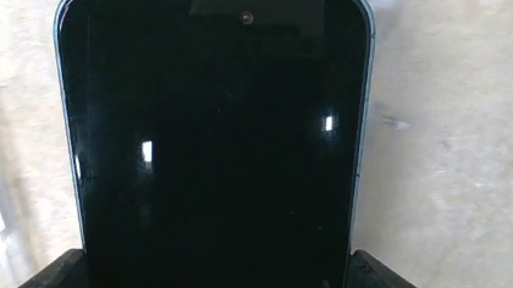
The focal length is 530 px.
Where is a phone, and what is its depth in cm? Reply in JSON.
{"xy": [216, 66], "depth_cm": 12.2}
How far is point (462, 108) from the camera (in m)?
0.15
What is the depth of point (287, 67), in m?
0.12
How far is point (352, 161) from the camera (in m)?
0.13
